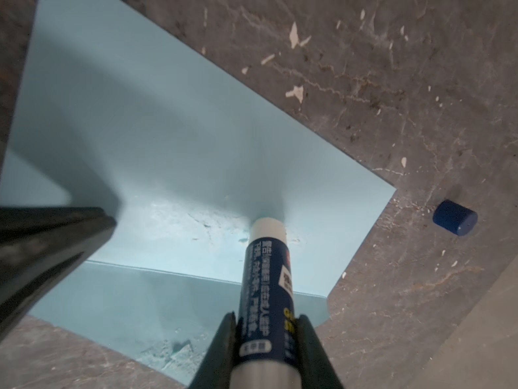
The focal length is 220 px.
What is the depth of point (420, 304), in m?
0.30
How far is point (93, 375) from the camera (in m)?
0.14
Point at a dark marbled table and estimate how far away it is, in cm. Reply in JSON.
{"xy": [445, 86], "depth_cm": 16.2}
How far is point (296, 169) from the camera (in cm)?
14.0
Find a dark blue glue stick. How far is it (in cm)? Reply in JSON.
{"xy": [266, 274], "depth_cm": 10.1}
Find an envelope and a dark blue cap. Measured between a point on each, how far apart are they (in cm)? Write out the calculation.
Envelope: at (171, 137), depth ≈ 10.7 cm
Dark blue cap: at (455, 218), depth ≈ 20.8 cm
Offset in the image plane ≈ 22.8 cm
Depth offset = 20.8 − 10.7 = 10.1 cm
Straight-line distance = √(offset in the image plane² + depth offset²) = √(22.8² + 10.1²) = 24.9 cm
